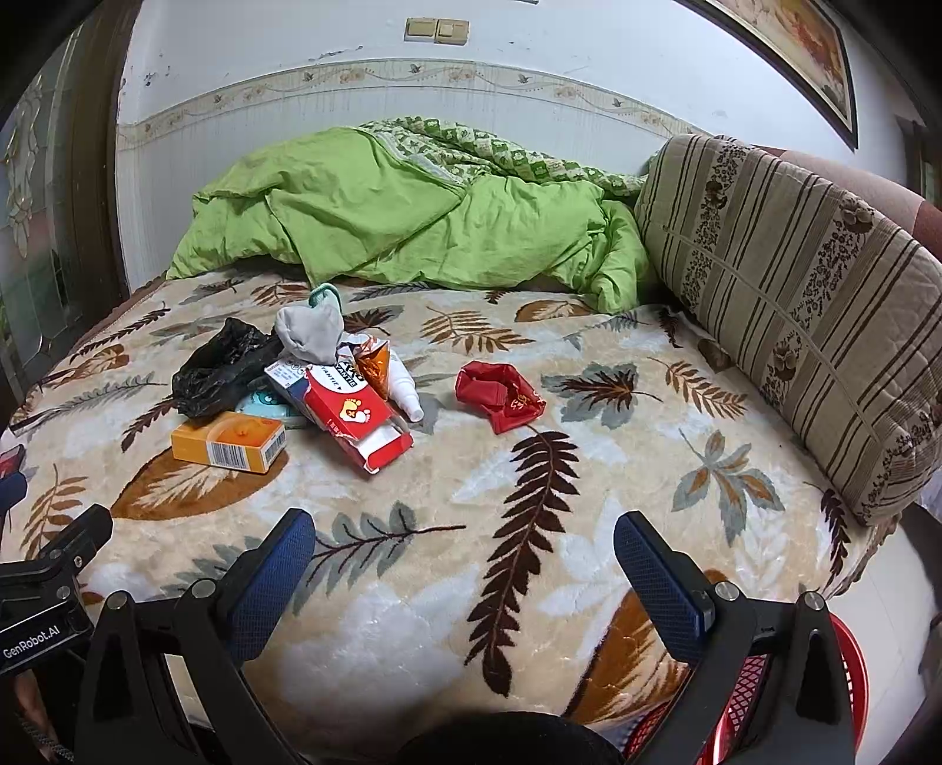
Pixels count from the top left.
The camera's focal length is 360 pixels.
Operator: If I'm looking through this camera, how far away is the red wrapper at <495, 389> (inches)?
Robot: around 13.3 in
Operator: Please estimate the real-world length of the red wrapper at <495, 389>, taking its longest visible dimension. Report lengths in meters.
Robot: around 0.078 m
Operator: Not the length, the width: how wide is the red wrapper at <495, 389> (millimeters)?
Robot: around 49 mm
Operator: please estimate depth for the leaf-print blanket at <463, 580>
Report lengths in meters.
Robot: around 0.204 m
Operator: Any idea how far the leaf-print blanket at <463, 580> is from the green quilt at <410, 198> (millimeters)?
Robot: around 658 mm
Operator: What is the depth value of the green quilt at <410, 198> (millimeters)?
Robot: around 610 mm
